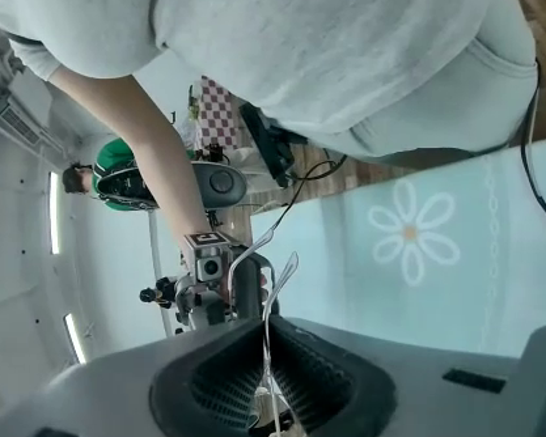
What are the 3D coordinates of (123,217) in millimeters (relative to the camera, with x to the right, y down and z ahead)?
(-3071, -24, 3458)

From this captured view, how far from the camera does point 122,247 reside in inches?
134.15

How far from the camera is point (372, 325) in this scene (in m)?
0.332

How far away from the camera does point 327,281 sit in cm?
43.7

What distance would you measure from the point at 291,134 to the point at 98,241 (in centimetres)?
471.1

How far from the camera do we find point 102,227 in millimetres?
3266

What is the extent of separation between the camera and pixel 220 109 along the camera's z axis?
5.048 ft

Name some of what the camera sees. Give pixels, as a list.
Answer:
- glasses (267, 343)

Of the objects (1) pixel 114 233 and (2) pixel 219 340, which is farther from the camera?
(1) pixel 114 233

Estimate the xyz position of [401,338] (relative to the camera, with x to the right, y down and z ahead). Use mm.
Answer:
(225, 206, 279)

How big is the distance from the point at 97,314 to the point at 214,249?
5216mm

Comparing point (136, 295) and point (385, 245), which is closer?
point (385, 245)

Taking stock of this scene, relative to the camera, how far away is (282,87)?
0.135 meters

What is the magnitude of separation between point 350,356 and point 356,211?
0.330 meters

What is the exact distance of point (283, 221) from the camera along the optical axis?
0.575 metres

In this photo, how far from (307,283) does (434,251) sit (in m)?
0.324

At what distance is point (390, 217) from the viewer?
0.300 metres

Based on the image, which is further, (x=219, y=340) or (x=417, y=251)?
(x=417, y=251)
